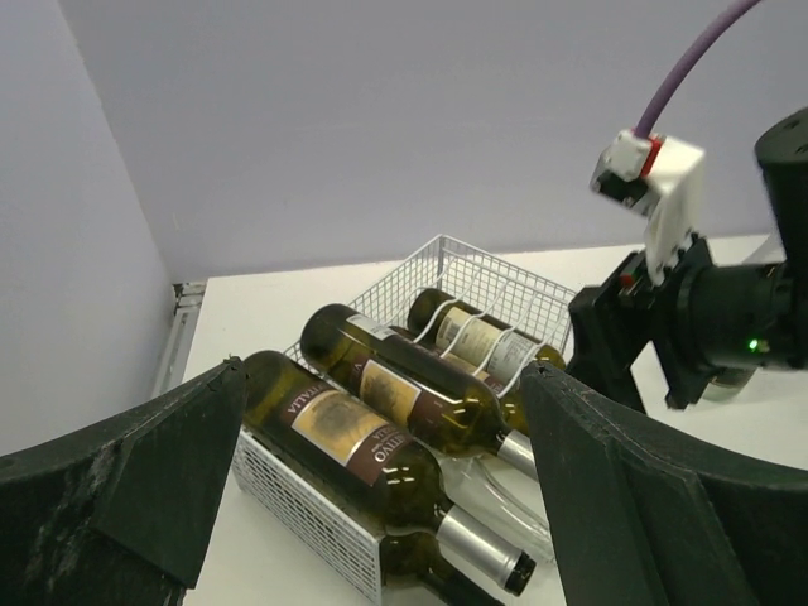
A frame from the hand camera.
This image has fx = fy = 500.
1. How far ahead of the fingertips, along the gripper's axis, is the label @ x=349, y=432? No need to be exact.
4 in.
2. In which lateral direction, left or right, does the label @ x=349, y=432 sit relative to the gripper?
Left.
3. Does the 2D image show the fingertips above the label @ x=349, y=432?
Yes.
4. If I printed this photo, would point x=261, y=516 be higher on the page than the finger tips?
No.
